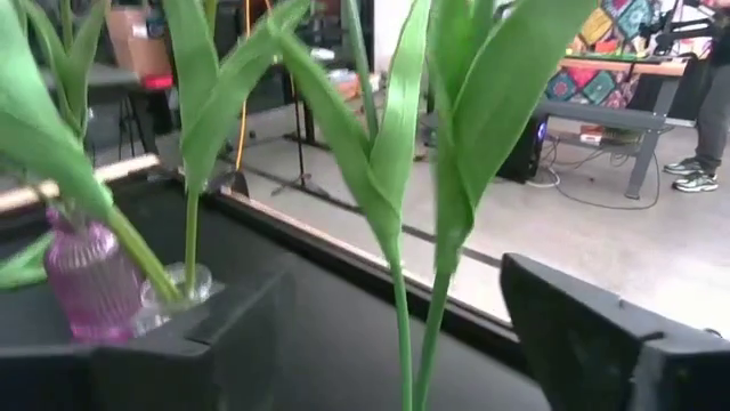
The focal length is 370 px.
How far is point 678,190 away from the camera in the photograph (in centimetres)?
263.8

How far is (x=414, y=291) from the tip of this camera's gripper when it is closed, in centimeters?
27.3

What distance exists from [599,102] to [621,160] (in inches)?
27.92

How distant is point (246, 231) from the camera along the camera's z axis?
1.667 feet

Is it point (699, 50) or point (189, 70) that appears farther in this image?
point (699, 50)

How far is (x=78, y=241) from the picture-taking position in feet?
0.968

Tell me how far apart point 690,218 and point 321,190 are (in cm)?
237.8

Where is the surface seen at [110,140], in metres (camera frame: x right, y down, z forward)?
(-2.072, -0.507, 2.899)

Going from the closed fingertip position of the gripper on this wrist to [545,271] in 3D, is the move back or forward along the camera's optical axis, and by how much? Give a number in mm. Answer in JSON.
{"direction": "back", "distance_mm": 19}

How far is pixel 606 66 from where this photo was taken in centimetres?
240.7

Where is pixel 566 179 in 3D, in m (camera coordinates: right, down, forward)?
(1.467, -0.192, 2.797)

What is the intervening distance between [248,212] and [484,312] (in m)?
0.344

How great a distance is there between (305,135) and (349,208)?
4.812 feet

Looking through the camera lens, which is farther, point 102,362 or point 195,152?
point 195,152

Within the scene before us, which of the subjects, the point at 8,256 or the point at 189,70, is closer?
the point at 189,70

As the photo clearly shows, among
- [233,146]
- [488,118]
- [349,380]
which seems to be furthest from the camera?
[233,146]

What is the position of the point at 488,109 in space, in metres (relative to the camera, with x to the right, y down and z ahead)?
(0.034, -0.028, 0.107)

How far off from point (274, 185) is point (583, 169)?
7.992 ft

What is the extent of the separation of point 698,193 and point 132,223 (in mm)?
3345

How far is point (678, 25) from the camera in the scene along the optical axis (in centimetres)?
251.6

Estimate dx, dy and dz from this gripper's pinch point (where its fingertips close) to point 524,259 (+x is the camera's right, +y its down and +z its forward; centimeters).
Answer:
(2.9, -0.4, -1.2)

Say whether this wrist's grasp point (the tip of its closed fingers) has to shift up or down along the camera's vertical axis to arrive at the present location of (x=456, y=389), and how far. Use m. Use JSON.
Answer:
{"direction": "down", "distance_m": 0.129}

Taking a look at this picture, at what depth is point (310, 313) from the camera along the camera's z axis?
37.1 centimetres

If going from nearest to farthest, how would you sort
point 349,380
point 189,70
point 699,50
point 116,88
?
point 189,70
point 349,380
point 116,88
point 699,50

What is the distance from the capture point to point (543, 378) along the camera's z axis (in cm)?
8.5

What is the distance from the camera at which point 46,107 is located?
0.149 meters

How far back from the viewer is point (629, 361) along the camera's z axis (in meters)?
0.061
